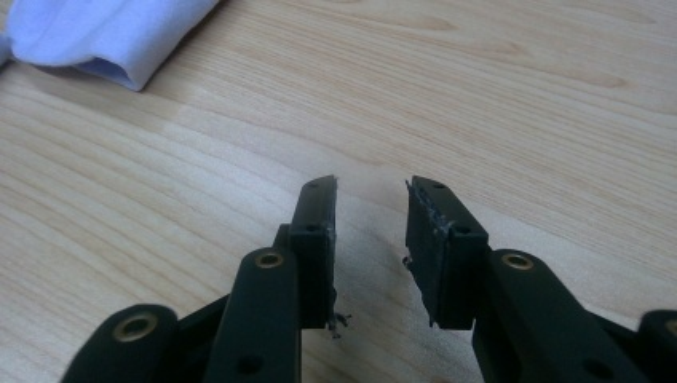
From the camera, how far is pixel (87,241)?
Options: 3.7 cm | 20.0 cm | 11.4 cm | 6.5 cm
11.4 cm
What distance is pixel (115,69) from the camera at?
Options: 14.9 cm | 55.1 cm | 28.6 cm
14.9 cm
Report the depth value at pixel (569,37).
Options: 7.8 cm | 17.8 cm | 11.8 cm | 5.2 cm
17.8 cm
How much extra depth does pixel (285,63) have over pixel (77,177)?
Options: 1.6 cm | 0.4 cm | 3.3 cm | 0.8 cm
3.3 cm
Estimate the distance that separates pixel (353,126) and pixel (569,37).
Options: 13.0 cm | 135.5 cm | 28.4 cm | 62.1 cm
13.0 cm
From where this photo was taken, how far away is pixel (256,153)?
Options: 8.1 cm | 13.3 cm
13.3 cm
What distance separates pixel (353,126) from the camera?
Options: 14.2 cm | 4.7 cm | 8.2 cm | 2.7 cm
14.2 cm
